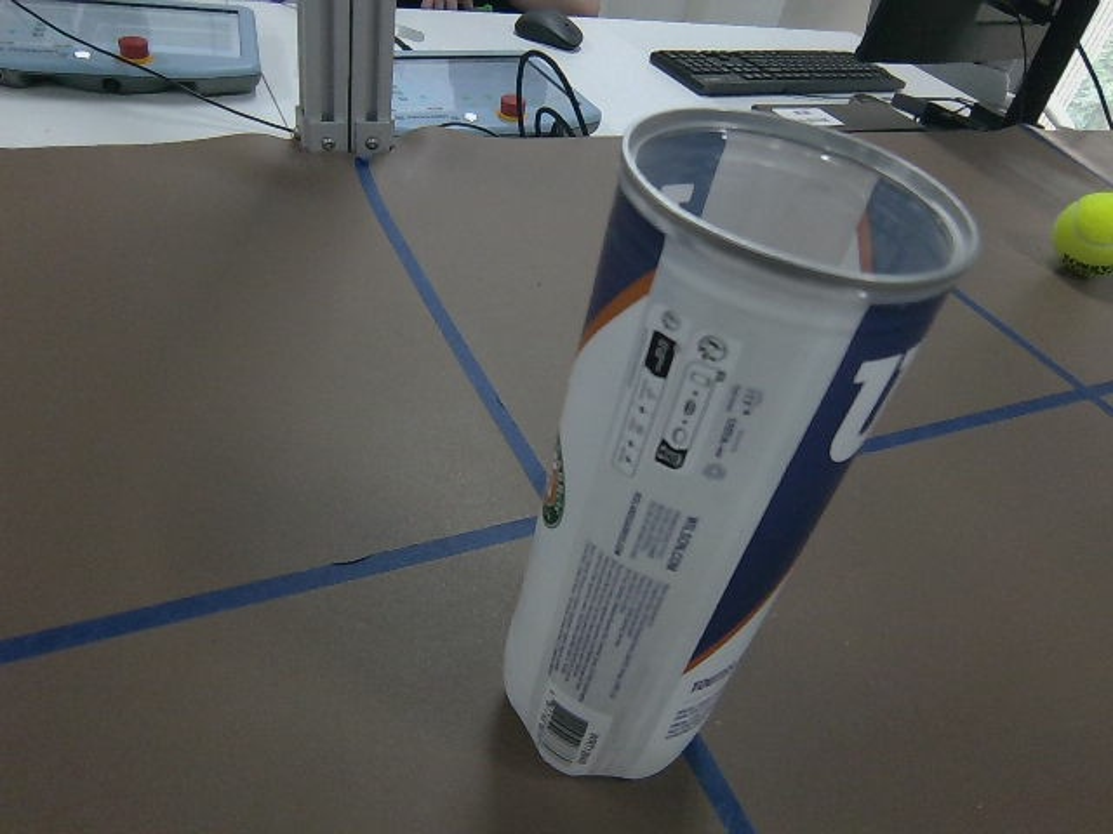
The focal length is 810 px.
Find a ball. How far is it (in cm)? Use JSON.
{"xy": [1084, 225], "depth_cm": 65.0}
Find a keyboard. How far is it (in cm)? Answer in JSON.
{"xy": [705, 70], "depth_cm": 120.6}
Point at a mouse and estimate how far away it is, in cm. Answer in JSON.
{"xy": [550, 26], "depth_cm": 121.1}
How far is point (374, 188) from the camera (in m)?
0.575
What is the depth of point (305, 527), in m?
0.345
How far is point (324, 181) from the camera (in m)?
0.571
